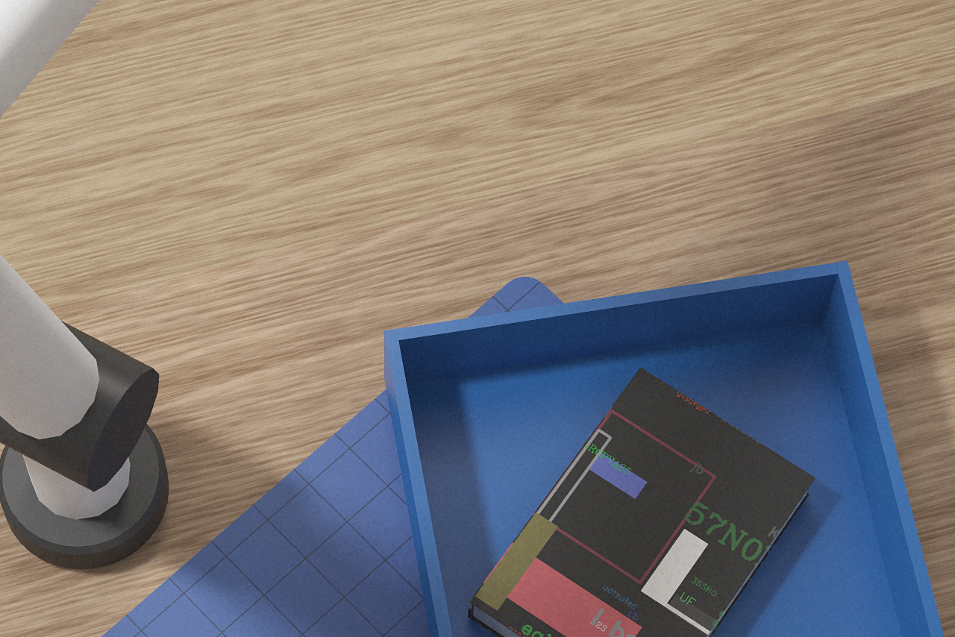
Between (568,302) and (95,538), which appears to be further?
(568,302)

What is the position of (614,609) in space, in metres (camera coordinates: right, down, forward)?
(0.085, 0.180, 1.745)

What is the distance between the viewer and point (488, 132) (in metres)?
2.820

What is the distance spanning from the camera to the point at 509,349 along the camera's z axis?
5.952ft

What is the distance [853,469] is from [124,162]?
1169 mm

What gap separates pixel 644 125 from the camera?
282.8cm

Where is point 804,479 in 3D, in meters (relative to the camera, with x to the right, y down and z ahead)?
(0.207, 0.102, 1.784)

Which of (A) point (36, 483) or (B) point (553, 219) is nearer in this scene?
(A) point (36, 483)

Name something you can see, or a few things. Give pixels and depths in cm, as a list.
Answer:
- book [644, 526]: 176.8 cm

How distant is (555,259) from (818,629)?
30.5cm

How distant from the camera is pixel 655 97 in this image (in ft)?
9.325

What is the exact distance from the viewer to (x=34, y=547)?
69.45 inches

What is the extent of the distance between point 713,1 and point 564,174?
0.837 ft

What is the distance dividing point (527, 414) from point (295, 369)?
0.155 m

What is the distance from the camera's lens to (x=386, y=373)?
1.814m

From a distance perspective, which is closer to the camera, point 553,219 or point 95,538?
point 95,538

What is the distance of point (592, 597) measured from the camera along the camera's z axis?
174.7 cm

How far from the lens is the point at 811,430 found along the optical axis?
1830 mm
